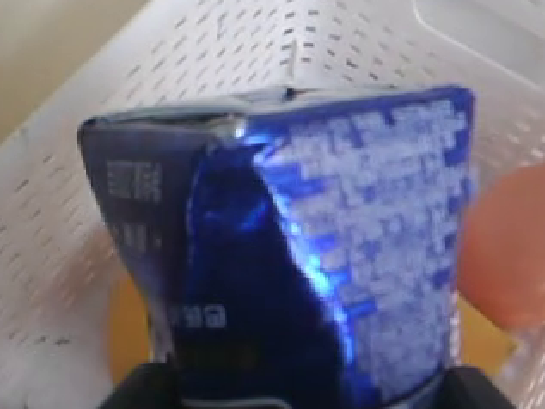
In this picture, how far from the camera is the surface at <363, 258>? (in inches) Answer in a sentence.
In camera coordinates, the surface at <363, 258> has a depth of 3.7 inches.
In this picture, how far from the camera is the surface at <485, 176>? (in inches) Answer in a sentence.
In camera coordinates, the surface at <485, 176> has a depth of 11.5 inches.
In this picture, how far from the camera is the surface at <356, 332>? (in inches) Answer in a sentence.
In camera coordinates, the surface at <356, 332> has a depth of 3.7 inches.
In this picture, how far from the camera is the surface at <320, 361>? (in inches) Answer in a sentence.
In camera coordinates, the surface at <320, 361> has a depth of 3.7 inches.
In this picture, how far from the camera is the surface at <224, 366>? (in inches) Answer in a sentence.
In camera coordinates, the surface at <224, 366> has a depth of 3.8 inches.
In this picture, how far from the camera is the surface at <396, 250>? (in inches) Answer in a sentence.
In camera coordinates, the surface at <396, 250> has a depth of 3.8 inches.
